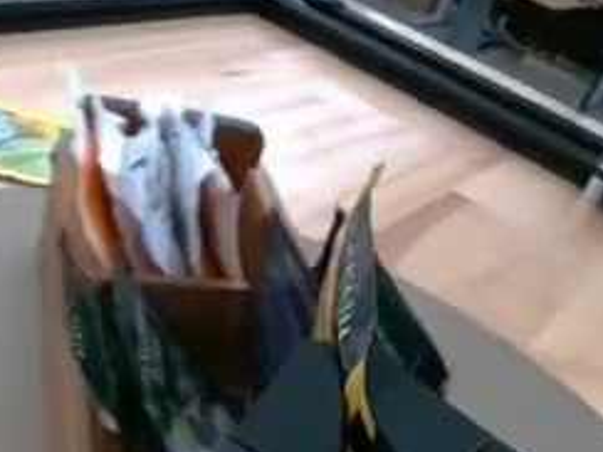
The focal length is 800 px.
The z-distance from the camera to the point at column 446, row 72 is 649 mm.
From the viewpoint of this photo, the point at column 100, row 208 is 220 mm away.
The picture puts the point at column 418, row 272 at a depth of 385 mm.
